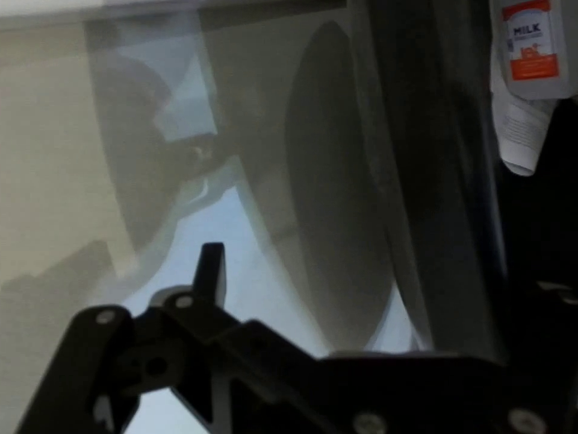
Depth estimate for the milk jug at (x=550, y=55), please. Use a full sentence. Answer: The camera is separated from the milk jug at (x=550, y=55) by 52.8 centimetres.
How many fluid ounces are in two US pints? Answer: 32 fluid ounces
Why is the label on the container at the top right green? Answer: It isn't green; it's orange and white.
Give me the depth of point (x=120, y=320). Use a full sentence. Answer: From the viewpoint of this photo, point (x=120, y=320) is 10.4 centimetres away.
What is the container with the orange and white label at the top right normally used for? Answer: Holding milk
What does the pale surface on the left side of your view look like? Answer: It is a flat, pale surface with overlapping shadows and bright patches of light across it.
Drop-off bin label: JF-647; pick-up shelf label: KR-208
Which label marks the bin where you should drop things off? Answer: The drop-off bin is labelled JF-647.
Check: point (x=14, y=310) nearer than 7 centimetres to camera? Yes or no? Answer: No
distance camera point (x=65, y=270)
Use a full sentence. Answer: The z-distance from the camera to point (x=65, y=270) is 18.6 centimetres.
